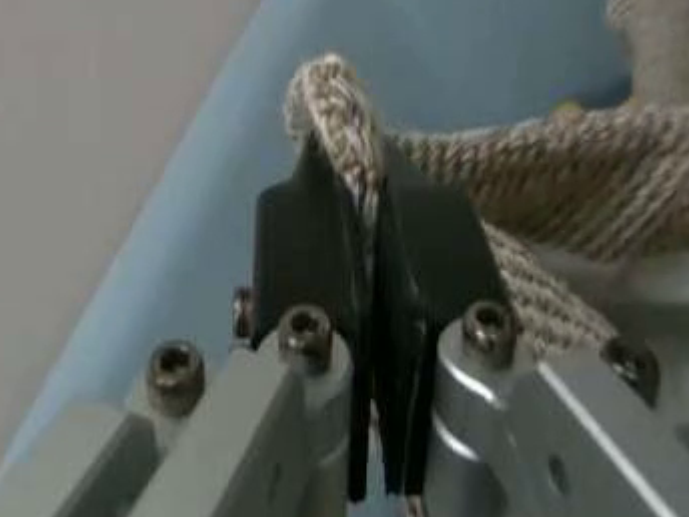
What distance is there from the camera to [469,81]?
789 mm

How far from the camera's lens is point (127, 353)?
498 millimetres

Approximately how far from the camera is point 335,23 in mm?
658

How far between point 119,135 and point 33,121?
0.306 ft

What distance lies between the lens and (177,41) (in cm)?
76.6

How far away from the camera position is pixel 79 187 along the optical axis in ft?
2.19

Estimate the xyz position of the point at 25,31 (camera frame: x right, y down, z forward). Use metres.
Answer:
(-0.339, -0.180, 0.646)

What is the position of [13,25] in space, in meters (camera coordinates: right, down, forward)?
(-0.349, -0.183, 0.639)

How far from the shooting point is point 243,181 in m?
0.56

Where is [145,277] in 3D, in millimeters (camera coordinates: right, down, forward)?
(-163, 11, 520)

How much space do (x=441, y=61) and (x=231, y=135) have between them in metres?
0.30

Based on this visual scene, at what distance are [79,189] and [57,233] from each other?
1.71 inches

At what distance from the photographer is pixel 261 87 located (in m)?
0.60

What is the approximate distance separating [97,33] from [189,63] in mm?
116

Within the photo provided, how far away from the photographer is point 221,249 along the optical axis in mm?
532

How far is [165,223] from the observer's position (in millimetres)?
543
